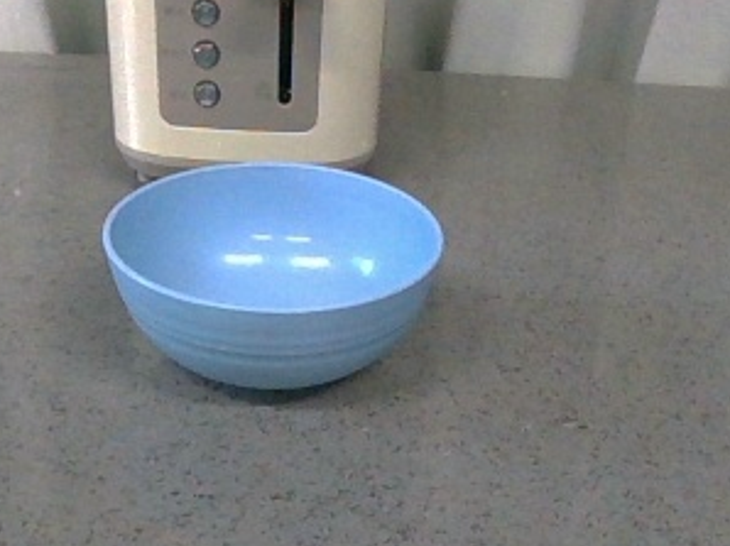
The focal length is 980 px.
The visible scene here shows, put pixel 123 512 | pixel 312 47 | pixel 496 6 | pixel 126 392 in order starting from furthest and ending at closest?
pixel 496 6 > pixel 312 47 > pixel 126 392 > pixel 123 512

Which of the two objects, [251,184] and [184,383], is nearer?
[184,383]

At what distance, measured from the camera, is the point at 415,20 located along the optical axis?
811 millimetres

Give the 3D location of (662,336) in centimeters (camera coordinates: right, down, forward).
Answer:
(13.4, 2.9, 44.7)

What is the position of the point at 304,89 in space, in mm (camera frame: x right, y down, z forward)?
(-32, -94, 520)

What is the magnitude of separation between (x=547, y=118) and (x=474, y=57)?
0.106 metres

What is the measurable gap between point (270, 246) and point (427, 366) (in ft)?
0.310

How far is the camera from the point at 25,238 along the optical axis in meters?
0.502

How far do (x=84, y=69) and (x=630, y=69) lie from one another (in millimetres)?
440

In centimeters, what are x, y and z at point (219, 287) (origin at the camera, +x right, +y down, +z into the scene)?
(-6.5, 0.7, 43.2)

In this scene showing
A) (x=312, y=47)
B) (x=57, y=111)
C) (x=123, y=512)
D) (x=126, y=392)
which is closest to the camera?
(x=123, y=512)

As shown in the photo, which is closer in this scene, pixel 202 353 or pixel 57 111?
pixel 202 353

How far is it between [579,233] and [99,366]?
0.907 feet

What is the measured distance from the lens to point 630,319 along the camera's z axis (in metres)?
0.460

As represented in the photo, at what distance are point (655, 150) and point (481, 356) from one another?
0.326 metres

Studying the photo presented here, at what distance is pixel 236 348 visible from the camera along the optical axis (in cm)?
34.5

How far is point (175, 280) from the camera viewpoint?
0.418 metres

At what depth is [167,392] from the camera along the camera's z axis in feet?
1.255

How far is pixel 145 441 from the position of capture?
35.3 cm

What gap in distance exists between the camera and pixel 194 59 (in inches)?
20.10

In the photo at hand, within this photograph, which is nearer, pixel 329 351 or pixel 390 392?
pixel 329 351

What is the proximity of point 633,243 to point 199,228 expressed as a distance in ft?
0.790

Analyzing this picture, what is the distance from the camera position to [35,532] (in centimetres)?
30.5
